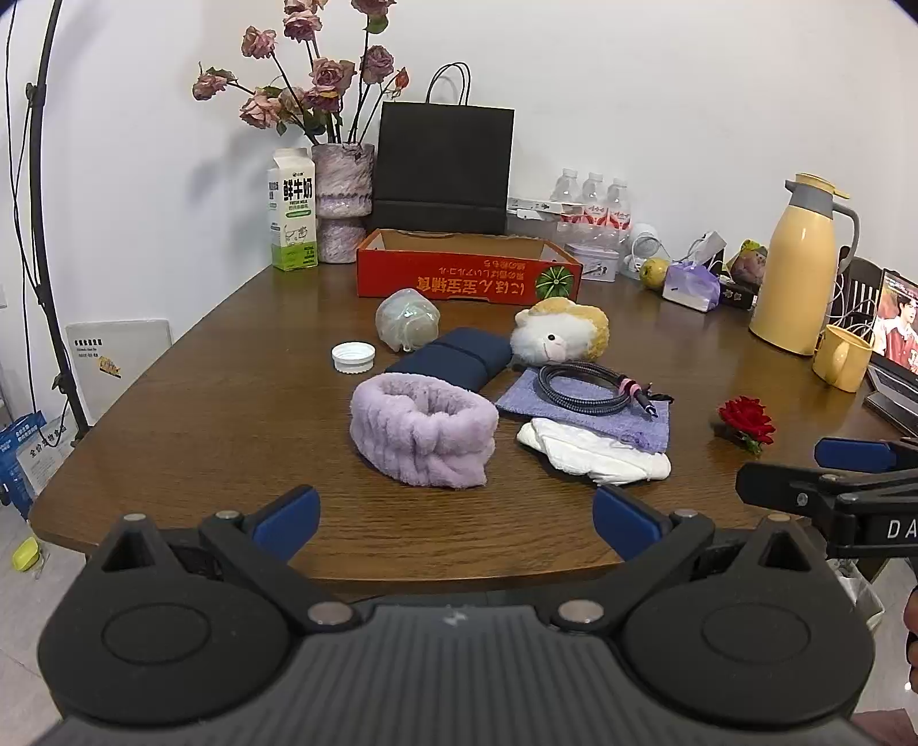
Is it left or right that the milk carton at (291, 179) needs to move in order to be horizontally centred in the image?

right

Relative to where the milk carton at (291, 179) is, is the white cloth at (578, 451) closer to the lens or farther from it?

closer

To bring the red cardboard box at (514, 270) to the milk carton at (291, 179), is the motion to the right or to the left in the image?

left

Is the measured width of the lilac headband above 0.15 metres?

no

